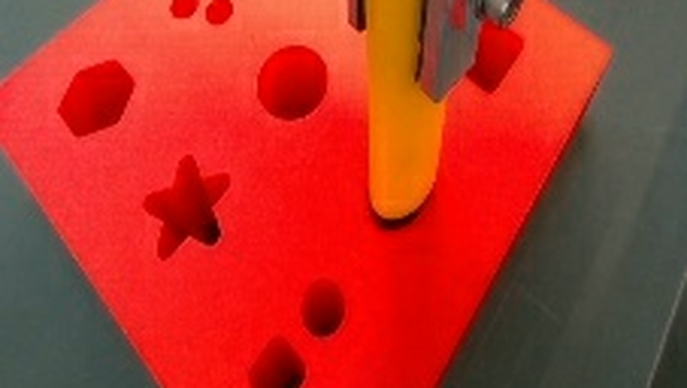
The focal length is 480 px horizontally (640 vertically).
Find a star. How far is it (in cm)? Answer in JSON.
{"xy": [189, 204], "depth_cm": 22.1}
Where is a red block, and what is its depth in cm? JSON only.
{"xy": [455, 350], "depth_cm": 18.7}
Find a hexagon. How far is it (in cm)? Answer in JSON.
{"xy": [98, 101], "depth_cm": 24.8}
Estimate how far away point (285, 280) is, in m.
0.191
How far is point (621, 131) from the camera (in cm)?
28.5
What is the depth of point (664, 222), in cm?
25.9
